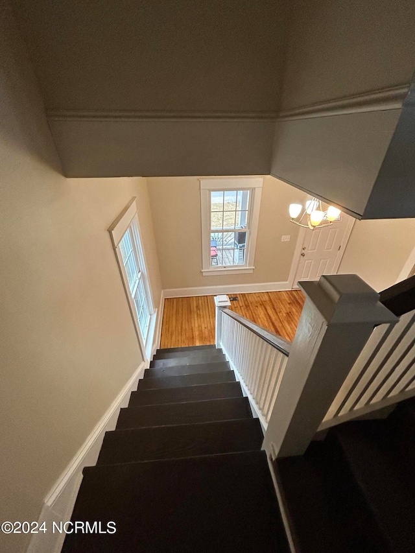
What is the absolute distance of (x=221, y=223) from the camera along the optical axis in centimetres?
398

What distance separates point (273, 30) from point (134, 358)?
2602 mm

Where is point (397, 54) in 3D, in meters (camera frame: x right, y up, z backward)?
(0.51, 0.59, -0.60)

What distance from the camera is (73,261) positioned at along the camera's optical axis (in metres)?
1.29

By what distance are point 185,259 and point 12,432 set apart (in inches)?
139

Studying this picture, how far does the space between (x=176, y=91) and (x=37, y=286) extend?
1098 millimetres

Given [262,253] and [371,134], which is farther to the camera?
[262,253]

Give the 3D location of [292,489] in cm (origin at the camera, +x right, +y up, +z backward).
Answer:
(38, -95, -102)

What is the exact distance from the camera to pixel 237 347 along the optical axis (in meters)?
2.18

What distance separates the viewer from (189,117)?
1.16m

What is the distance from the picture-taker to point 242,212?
392 cm

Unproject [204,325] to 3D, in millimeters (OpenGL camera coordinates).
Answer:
(-52, -861, -4035)

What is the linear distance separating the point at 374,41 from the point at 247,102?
23.6 inches

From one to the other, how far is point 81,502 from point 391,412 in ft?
5.23

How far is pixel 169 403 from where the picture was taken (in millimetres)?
1942

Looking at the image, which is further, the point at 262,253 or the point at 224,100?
the point at 262,253

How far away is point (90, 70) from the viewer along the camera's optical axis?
1.02 m

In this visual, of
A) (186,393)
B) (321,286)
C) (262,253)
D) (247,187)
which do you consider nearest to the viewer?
(321,286)

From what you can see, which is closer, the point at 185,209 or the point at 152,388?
the point at 152,388

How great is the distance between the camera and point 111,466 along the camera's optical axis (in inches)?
49.2

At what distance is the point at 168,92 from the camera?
3.57ft

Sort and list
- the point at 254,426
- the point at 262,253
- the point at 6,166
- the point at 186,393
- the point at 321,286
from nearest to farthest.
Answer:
the point at 321,286 → the point at 6,166 → the point at 254,426 → the point at 186,393 → the point at 262,253

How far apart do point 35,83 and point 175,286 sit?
3.65 metres
